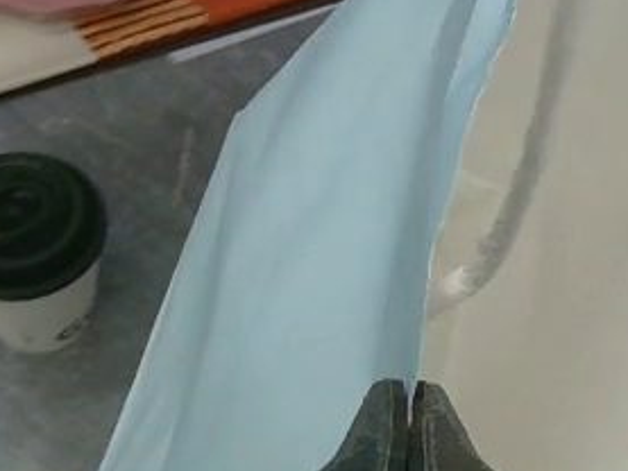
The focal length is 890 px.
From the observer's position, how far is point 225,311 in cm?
26.7

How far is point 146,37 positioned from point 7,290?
11.54 inches

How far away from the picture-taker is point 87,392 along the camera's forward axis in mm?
566

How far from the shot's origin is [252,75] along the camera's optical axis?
0.711 meters

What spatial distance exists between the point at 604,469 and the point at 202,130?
0.447 m

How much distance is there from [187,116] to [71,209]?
210 millimetres

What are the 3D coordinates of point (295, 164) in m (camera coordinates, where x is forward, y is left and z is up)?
(0.264, 0.005, 0.021)

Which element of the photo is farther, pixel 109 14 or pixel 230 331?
pixel 109 14

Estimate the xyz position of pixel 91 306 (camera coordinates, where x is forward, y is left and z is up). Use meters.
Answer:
(0.595, 0.142, -0.047)

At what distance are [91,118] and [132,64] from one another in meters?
0.060

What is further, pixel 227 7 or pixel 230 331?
pixel 227 7

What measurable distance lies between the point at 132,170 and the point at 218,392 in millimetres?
420

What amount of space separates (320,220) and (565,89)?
0.349 ft

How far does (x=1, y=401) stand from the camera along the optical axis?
556 millimetres

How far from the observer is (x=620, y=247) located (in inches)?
11.94

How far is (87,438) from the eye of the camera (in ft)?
1.806

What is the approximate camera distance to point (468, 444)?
110 mm

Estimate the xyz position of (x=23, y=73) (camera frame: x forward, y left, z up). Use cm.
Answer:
(67.4, 20.7, 11.6)

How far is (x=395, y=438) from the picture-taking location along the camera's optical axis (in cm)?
11.4

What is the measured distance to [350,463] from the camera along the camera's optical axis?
4.11 inches
